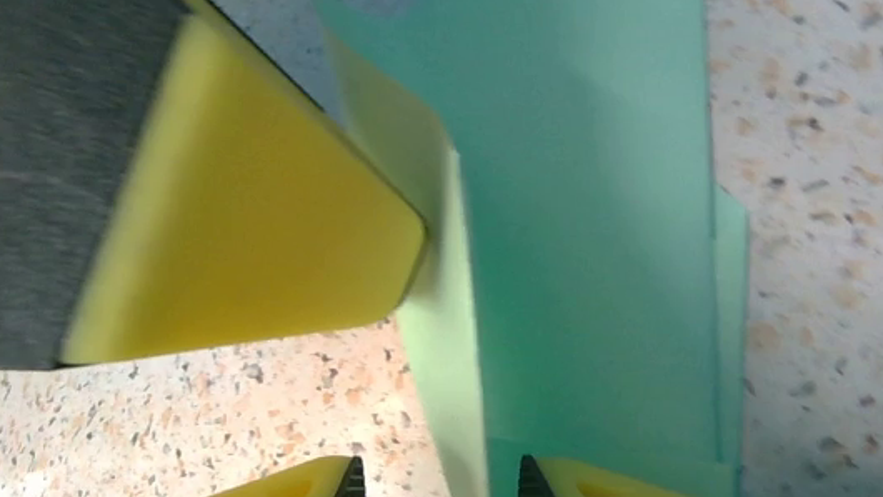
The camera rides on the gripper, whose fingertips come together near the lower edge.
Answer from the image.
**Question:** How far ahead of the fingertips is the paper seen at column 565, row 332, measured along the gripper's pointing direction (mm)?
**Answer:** 28

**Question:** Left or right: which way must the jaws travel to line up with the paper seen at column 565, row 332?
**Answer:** right

